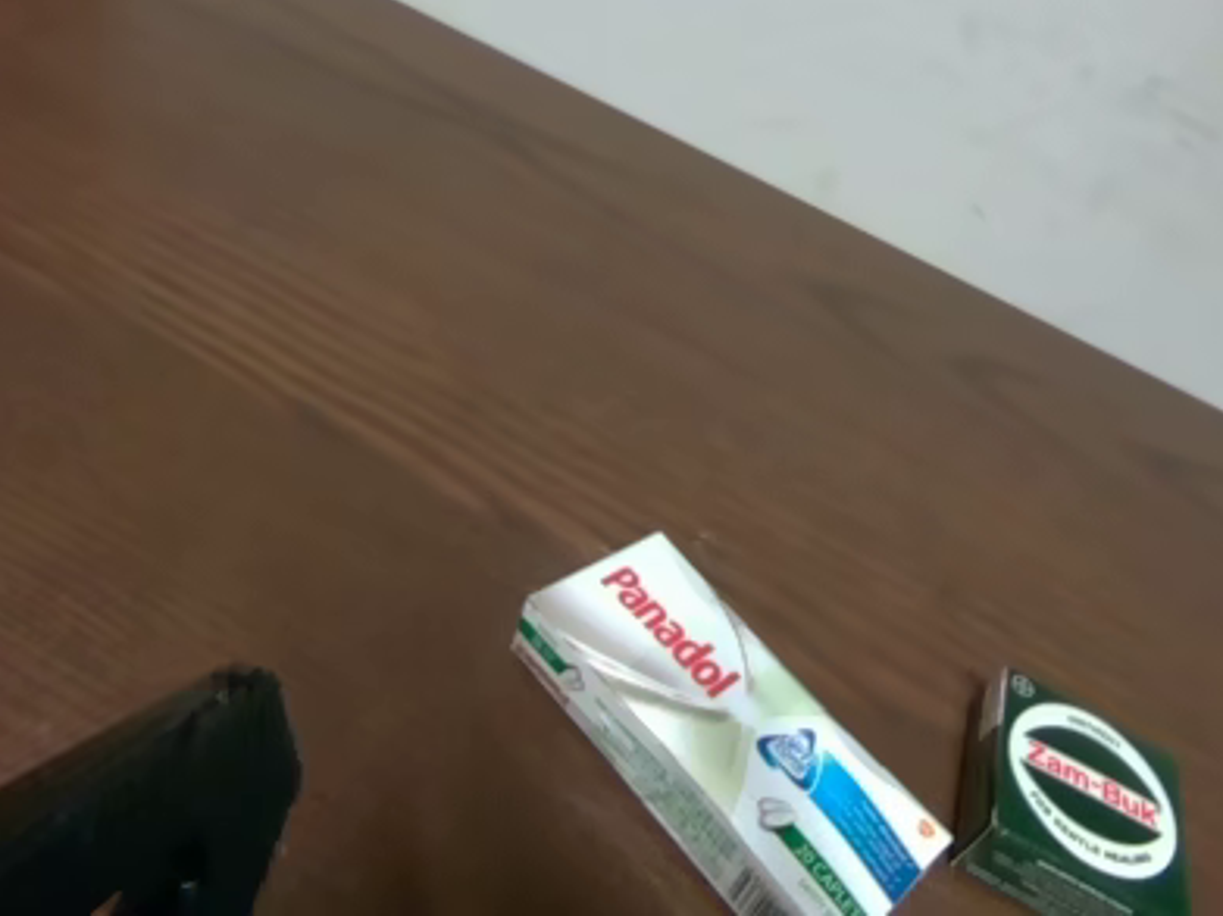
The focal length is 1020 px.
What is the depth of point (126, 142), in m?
0.41
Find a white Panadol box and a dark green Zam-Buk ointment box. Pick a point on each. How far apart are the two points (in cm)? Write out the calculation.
White Panadol box: pixel (808, 836), depth ≈ 24.5 cm
Dark green Zam-Buk ointment box: pixel (1071, 842), depth ≈ 28.0 cm
Difference in the image plane ≈ 7.7 cm
Depth difference = 28.0 - 24.5 = 3.5 cm
Distance = √(difference in the image plane² + depth difference²) = √(7.7² + 3.5²) = 8.5 cm
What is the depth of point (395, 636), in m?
0.28
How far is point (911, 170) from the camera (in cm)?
60.4
